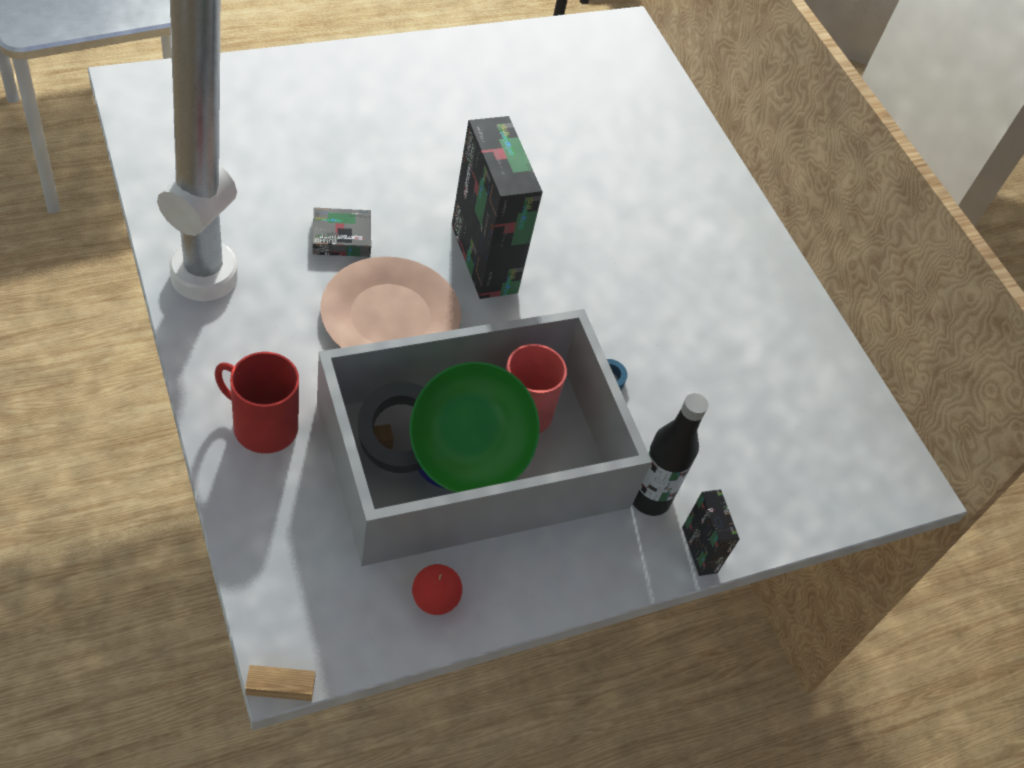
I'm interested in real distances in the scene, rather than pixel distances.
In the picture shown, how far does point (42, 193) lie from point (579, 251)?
4.706 feet

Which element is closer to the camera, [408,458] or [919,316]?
[408,458]

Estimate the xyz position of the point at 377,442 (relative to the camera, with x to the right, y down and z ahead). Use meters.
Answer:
(-0.176, 0.076, 1.541)

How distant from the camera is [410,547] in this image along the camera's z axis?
4.972 feet

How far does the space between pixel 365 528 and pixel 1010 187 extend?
2.46 m

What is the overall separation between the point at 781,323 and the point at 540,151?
50.6cm

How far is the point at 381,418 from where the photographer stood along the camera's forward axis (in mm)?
1649

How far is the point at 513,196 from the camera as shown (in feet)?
5.37

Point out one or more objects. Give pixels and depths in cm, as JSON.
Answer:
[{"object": "bottle", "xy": [671, 457], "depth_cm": 151.3}, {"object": "cube", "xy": [384, 435], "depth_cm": 160.4}]

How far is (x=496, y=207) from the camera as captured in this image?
1.65m

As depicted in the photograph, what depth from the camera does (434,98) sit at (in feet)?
6.75

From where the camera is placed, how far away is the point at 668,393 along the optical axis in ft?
5.76

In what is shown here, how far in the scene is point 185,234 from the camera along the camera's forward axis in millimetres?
1641

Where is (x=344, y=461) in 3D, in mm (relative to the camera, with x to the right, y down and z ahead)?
(-213, 99, 1503)

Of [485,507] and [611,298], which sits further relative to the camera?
[611,298]

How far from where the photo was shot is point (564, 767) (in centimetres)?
209.9

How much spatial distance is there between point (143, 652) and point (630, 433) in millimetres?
1065

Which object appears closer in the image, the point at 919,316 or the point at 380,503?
the point at 380,503
